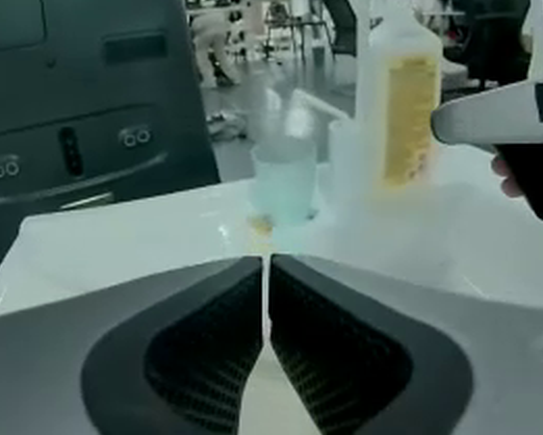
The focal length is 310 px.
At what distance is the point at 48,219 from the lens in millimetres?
392

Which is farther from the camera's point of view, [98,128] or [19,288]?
[98,128]

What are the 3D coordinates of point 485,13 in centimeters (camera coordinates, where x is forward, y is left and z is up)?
(132.8, -127.2, 106.4)

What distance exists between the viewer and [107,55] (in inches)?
17.07

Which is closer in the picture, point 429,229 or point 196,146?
point 429,229

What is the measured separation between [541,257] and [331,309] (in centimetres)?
37.3

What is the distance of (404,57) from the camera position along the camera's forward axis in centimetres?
31.1

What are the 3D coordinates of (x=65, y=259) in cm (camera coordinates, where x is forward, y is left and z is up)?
(35.4, 24.1, -6.4)

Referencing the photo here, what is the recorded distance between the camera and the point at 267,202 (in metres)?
0.386

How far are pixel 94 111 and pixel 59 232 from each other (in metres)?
0.216

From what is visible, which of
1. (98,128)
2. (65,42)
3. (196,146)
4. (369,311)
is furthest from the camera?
(196,146)

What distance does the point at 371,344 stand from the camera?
0.255 ft

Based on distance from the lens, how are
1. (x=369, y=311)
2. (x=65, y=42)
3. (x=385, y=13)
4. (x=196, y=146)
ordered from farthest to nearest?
1. (x=196, y=146)
2. (x=65, y=42)
3. (x=385, y=13)
4. (x=369, y=311)

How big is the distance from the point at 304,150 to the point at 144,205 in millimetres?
228

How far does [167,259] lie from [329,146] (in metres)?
0.237

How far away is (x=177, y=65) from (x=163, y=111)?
92 mm

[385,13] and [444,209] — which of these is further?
[444,209]

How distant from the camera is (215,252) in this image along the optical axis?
1.249ft

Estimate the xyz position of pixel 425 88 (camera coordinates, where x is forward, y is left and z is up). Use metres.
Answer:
(0.338, -0.191, 0.146)

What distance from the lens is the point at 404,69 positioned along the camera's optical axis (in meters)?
0.320

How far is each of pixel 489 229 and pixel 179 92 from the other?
0.553 metres

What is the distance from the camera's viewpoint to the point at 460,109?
0.480 feet

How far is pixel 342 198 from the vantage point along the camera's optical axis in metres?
0.413
